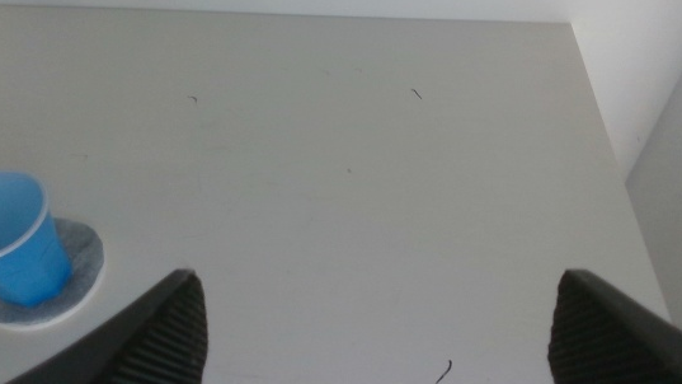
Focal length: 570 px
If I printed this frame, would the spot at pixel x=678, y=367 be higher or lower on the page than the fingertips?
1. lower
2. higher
1.
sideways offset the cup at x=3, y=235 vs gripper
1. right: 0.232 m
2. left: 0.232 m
2.
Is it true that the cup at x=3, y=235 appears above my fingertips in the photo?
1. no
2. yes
2.
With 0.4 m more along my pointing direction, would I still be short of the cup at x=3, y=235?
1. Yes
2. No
2.
